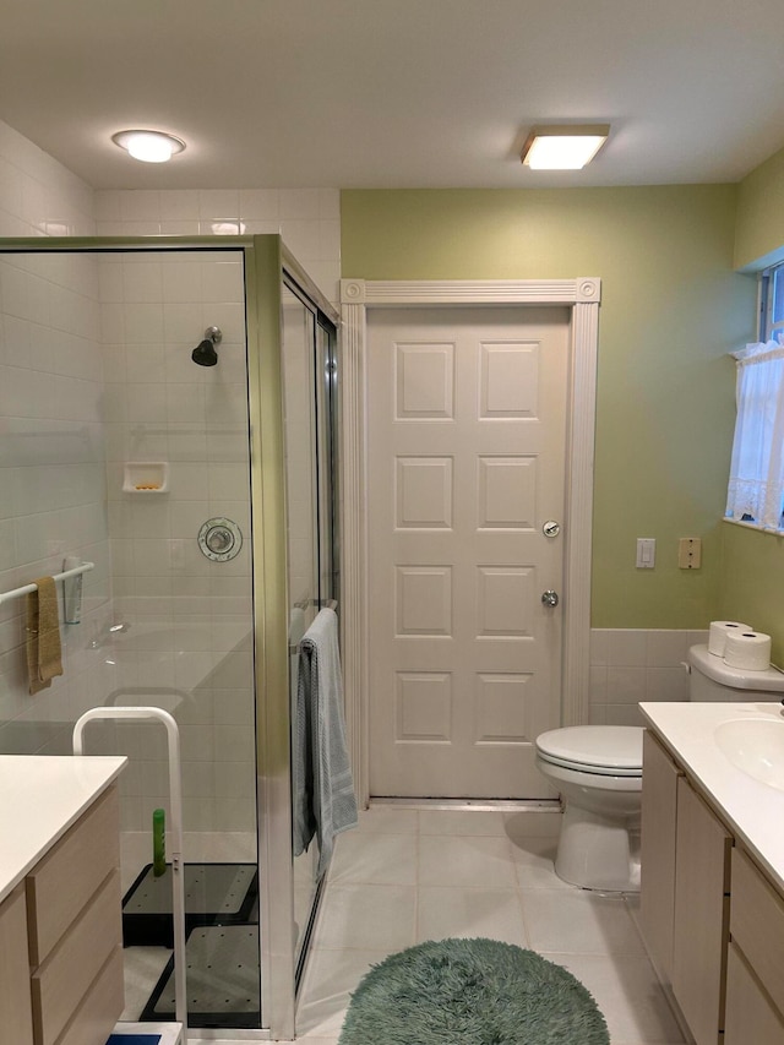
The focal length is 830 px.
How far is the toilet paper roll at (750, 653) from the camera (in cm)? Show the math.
Edge pixels: (723, 651), (771, 651)
True span ≈ 15.4 cm
Span in the image = 771 − 723 = 48 px
Depth = focal length × true span ÷ span in the image = 830 × 15.4 ÷ 48 = 266.3 cm
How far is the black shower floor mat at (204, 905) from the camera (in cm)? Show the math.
Edge pixels: (122, 908), (258, 902)
True span ≈ 36.5 cm
Span in the image = √((258 − 122)² + (908 − 902)²) = 136 px
Depth = focal length × true span ÷ span in the image = 830 × 36.5 ÷ 136 = 222.8 cm
